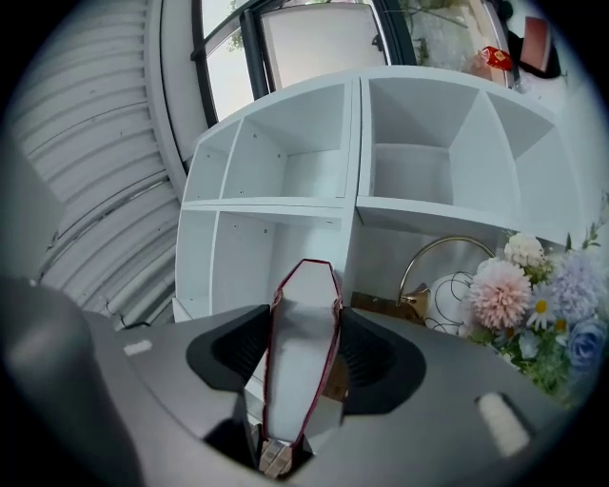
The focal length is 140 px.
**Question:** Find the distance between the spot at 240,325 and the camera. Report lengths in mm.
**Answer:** ~61 mm

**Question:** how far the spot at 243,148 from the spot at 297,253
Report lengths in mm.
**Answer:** ~377 mm

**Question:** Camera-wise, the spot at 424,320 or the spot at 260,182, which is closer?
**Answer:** The spot at 424,320

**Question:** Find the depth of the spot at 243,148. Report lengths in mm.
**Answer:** ~356 mm

